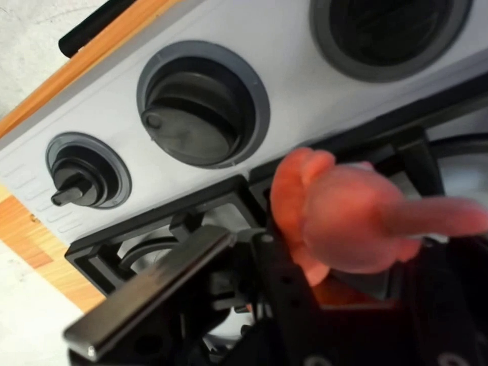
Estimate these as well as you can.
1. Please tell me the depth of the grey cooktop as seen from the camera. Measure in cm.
15.0 centimetres
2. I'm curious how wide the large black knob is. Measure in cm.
4.5 centimetres
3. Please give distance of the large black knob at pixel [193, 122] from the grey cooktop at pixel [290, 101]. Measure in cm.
4.0 centimetres
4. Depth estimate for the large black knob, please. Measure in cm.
14.4 centimetres
